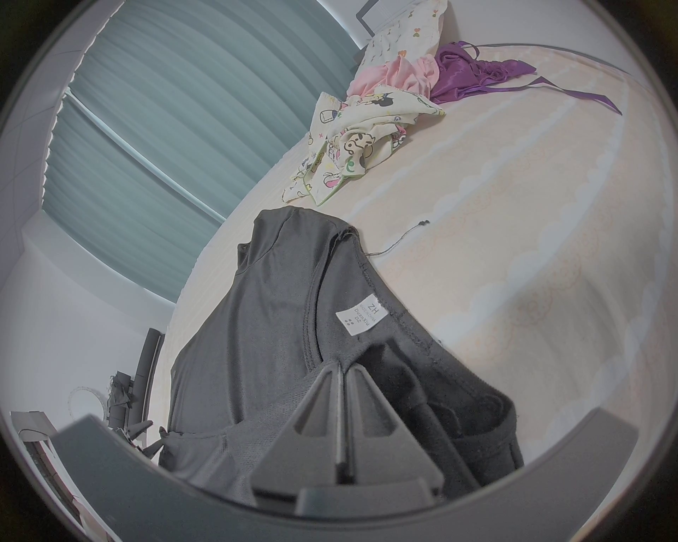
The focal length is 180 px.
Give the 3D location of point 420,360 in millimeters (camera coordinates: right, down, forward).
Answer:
(45, 49, 90)

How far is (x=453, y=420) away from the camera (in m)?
0.061

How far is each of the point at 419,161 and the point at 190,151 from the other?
5.611 feet

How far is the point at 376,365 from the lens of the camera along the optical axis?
0.314ft

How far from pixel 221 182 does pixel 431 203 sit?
167.9cm

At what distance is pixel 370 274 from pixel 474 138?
189mm

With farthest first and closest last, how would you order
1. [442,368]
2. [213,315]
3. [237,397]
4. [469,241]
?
1. [213,315]
2. [237,397]
3. [469,241]
4. [442,368]

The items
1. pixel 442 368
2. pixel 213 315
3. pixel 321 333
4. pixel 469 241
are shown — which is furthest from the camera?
pixel 213 315

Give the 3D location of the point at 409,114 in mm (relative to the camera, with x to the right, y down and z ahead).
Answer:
(96, -210, 190)

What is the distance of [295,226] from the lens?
0.254 meters

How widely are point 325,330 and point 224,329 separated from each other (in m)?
0.215

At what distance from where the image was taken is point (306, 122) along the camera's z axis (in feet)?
3.759

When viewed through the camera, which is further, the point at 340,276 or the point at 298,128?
the point at 298,128

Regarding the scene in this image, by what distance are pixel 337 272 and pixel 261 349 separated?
0.118m

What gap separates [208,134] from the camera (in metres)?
0.987

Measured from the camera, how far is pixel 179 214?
129.9 centimetres

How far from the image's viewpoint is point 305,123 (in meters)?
1.149

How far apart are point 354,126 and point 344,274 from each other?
0.196m

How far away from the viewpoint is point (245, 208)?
0.770m

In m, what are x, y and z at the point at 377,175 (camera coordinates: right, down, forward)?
(0.049, -0.119, 0.211)

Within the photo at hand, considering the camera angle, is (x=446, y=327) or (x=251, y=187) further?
(x=251, y=187)

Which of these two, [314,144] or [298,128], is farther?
[298,128]

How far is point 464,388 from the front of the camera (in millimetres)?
65
